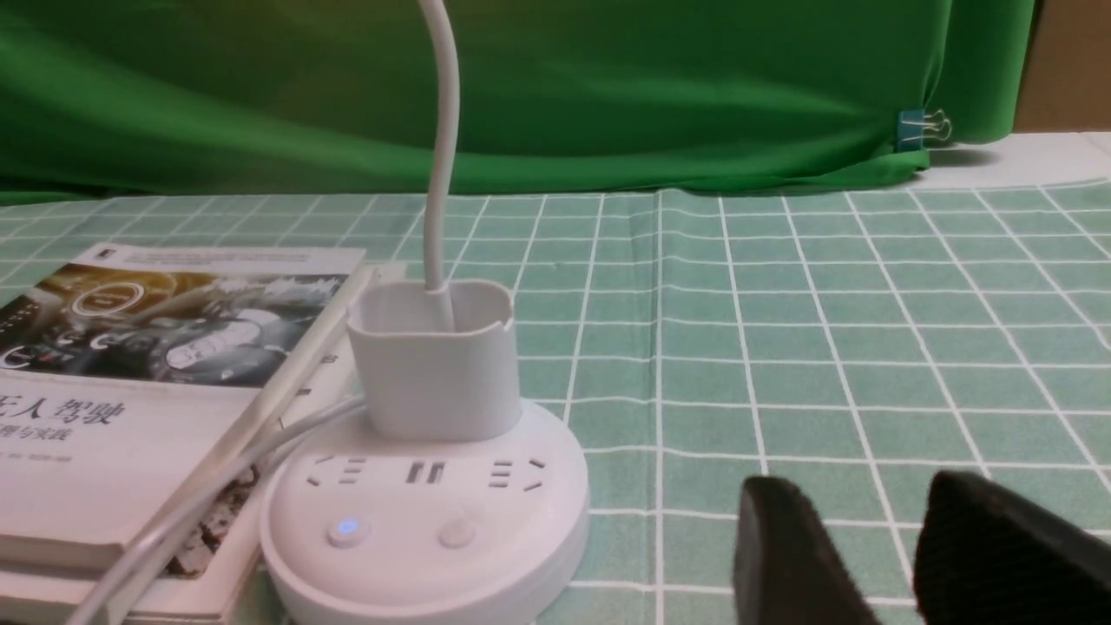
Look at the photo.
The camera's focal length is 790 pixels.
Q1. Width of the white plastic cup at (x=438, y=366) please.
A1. 6.7 cm

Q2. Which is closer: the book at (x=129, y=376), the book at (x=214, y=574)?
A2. the book at (x=214, y=574)

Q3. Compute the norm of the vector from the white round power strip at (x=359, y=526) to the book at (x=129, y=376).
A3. 17.4 cm

